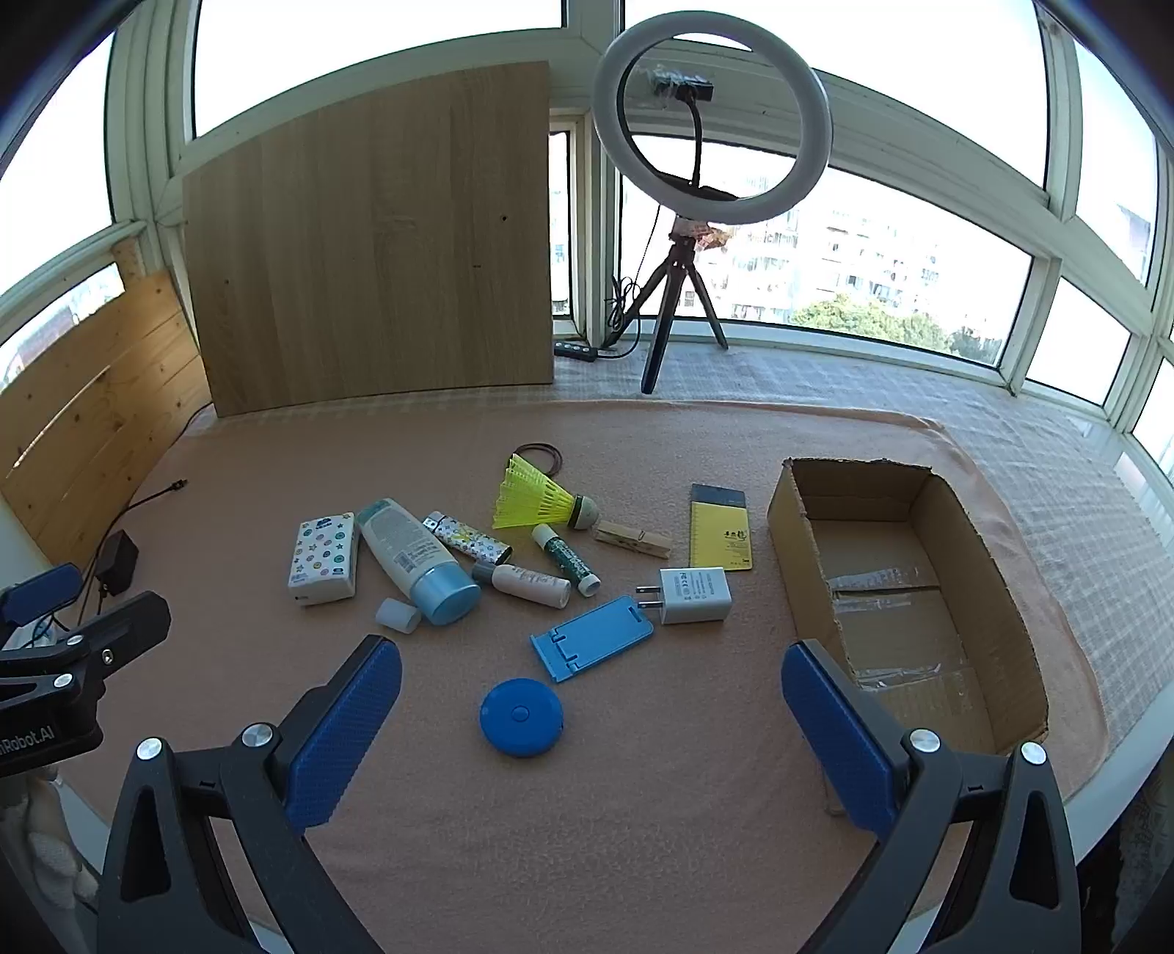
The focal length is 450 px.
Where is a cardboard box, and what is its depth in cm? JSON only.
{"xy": [890, 574], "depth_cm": 31.9}
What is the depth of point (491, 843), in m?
0.20
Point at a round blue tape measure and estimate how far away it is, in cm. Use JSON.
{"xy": [519, 710], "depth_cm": 24.8}
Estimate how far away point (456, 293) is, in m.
0.47
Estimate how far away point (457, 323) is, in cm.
49.4
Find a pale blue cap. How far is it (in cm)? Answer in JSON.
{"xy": [446, 594], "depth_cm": 29.0}
